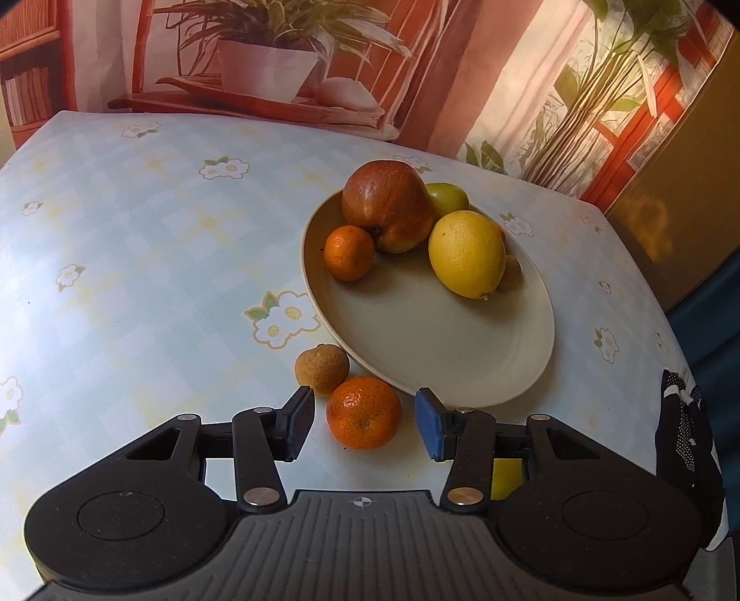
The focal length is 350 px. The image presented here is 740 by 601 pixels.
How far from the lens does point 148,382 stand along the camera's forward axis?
16.2 cm

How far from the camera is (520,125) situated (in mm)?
464

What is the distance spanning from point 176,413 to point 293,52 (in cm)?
43.6

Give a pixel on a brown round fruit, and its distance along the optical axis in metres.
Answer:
(323, 370), 0.171 metres

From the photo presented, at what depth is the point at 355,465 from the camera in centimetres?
17.2

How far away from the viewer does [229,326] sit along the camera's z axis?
0.196 metres

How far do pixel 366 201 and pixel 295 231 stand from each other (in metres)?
0.063

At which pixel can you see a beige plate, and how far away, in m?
[416,352], 0.217 m

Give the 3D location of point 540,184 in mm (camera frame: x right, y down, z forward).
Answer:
(335, -242, 560)

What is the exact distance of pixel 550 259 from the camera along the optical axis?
33.4cm

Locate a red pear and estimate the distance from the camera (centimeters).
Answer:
(389,208), 21.8 centimeters

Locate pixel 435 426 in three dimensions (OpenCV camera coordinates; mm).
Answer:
(24, 38, 108)

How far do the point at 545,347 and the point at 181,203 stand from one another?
0.298 m

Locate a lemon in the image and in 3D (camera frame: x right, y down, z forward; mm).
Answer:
(467, 254), at (69, -38, 218)

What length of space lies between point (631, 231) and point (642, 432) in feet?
1.842

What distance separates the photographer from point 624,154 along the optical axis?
0.477 metres

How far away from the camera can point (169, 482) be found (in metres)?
0.058

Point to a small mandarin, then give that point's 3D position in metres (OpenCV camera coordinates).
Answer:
(349,253), at (-0.008, -0.036, 0.210)

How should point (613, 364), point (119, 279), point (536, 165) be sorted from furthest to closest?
1. point (536, 165)
2. point (613, 364)
3. point (119, 279)

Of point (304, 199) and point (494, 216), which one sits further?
point (494, 216)

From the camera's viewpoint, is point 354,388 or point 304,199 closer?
point 354,388

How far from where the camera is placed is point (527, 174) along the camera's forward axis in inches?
21.58

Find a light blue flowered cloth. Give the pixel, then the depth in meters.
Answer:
[139, 259], 0.200 meters
